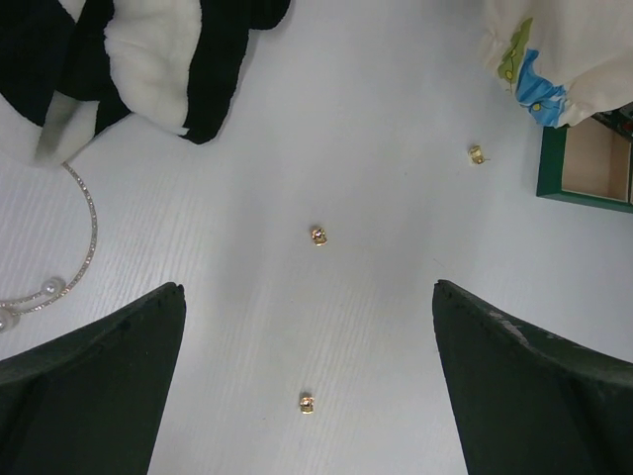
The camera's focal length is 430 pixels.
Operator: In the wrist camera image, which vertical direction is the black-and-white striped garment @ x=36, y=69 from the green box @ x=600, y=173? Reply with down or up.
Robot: up
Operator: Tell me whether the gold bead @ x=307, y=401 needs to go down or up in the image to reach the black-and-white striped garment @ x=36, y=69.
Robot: up
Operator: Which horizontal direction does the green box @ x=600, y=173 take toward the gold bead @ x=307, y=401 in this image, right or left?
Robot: left
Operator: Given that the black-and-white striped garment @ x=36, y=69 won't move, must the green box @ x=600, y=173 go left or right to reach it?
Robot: left
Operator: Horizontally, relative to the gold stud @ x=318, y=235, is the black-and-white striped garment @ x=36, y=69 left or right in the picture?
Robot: left
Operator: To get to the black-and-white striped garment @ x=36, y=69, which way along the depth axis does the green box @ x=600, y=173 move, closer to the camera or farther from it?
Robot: closer
